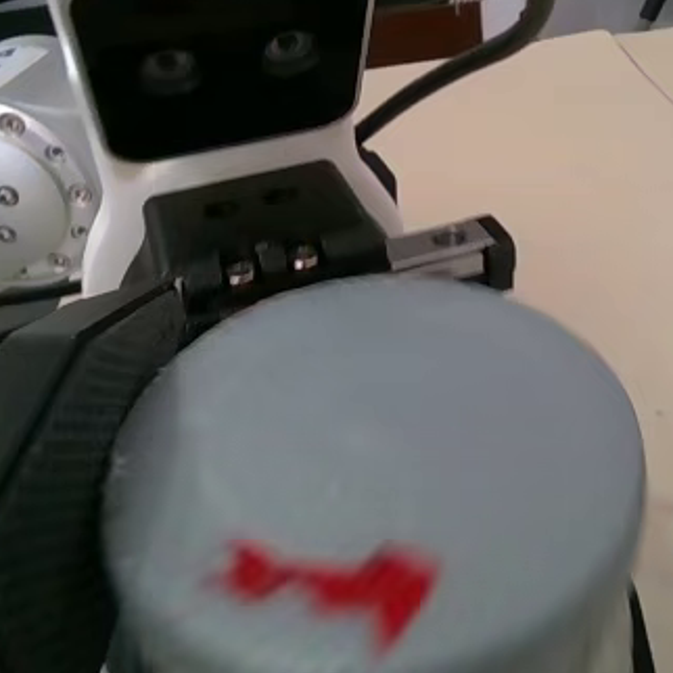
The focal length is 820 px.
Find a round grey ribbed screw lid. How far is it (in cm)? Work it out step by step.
Location: (423, 427)
Edges: (107, 508), (640, 508)
Span in pixels = 640 - 107 = 533 px
Actual span ≈ 4.9 cm
Distance = focal length · actual span / span in pixels = 820 · 4.9 / 533 = 7.5 cm
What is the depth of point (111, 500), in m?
0.076
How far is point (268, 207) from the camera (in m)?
0.138
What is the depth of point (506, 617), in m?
0.063
